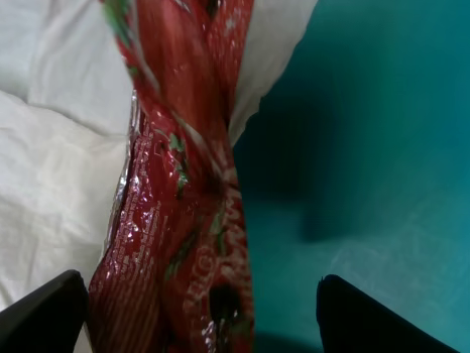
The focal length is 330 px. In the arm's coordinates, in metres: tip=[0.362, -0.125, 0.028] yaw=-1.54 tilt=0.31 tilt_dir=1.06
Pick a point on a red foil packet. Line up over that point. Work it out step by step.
Red foil packet: pixel (171, 298)
Spot straight below the gripper: (199, 288)
Offset right in the picture ≈ -0.002 m
Offset up in the picture ≈ 0.010 m (as if seen from straight overhead; perspective puts the point's pixel below the landing spot)
Picture right, in the arm's axes = (cos(yaw), sin(yaw)) = (cos(-1.54), sin(-1.54)) = (0.031, -1.000)
Picture up, in the arm's axes = (-sin(yaw), cos(yaw)) = (1.000, 0.031)
Move = offset right · picture right + offset up · picture up = -0.002 · (0.031, -1.000) + 0.010 · (1.000, 0.031) = (0.010, 0.002) m
Goal = tip + move = (0.362, -0.125) + (0.010, 0.002) = (0.372, -0.123) m
Length of the move = √(0.010² + 0.002²) = 0.010 m
Already lined up (within 0.02 m)? 0.010 < 0.02, so yes
